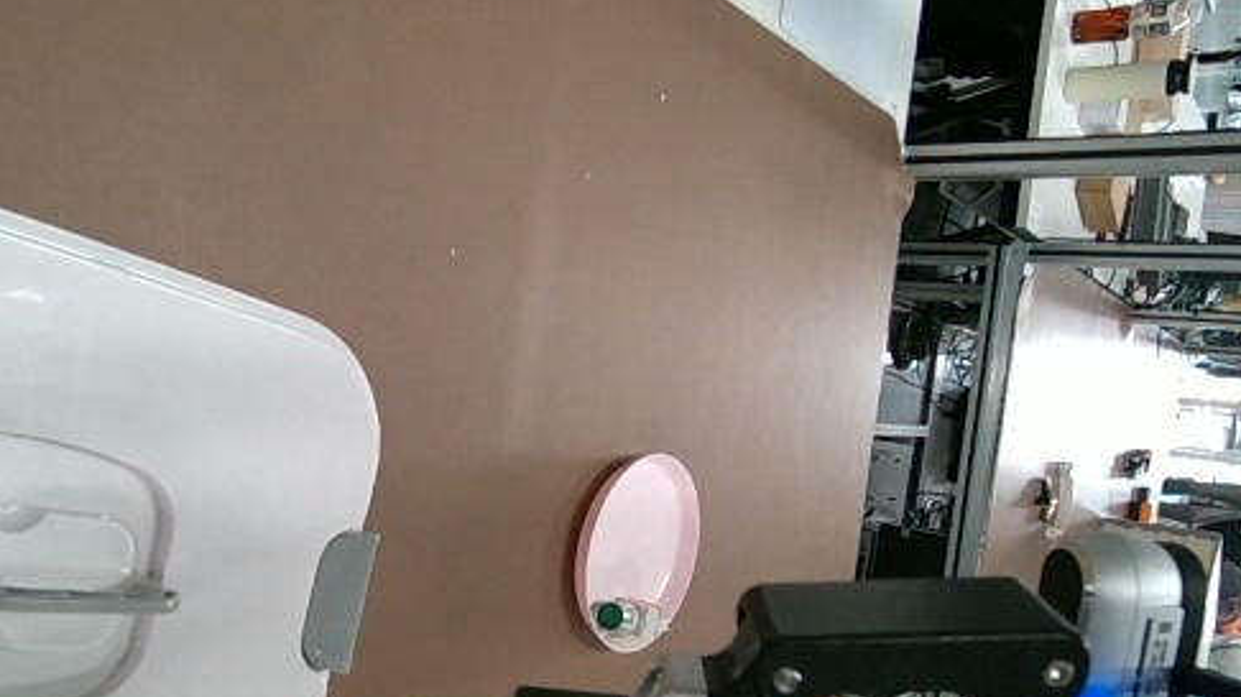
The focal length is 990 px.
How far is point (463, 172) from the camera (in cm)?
68.2
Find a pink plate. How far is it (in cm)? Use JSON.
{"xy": [639, 537], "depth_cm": 90.8}
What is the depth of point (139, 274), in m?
0.357
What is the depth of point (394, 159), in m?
0.633
